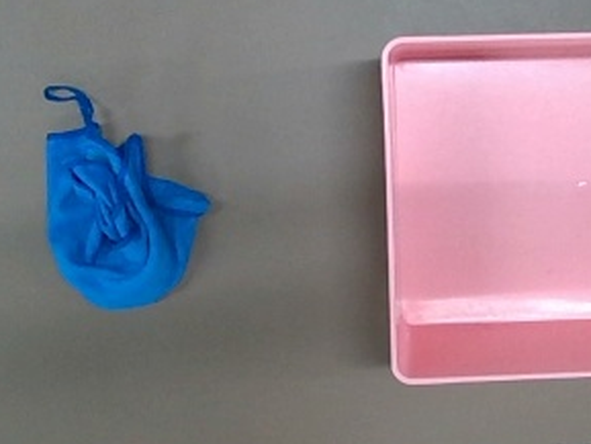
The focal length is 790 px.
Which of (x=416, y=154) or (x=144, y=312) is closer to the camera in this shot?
(x=416, y=154)

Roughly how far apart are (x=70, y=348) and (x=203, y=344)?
111 millimetres

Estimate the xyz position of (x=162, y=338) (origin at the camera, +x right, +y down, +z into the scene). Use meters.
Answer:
(-0.108, 0.095, 0.674)

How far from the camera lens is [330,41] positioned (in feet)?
2.009

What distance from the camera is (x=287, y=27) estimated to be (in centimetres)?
61.4

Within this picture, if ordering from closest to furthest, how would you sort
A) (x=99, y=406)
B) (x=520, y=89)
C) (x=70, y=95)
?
(x=520, y=89) < (x=70, y=95) < (x=99, y=406)

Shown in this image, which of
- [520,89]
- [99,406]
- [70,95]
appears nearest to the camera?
[520,89]

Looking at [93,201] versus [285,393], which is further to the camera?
[285,393]

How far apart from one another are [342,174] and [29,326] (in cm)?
28.9

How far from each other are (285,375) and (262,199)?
148mm

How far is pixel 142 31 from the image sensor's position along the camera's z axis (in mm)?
627

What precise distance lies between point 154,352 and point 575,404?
0.352 meters

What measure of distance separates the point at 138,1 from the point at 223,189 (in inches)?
6.36

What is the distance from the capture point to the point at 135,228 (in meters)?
0.631

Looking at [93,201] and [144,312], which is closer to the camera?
[93,201]

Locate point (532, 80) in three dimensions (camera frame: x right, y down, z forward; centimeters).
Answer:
(18.5, -11.0, 60.0)

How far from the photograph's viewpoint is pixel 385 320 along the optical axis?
65.0cm

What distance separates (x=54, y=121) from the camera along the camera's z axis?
64.9cm

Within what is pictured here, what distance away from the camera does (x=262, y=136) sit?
0.633 meters

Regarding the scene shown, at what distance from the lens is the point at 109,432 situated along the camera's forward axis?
0.694 m

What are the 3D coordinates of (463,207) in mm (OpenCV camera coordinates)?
(134, -12, 625)

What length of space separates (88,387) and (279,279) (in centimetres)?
18.6

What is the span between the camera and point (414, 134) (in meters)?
0.618
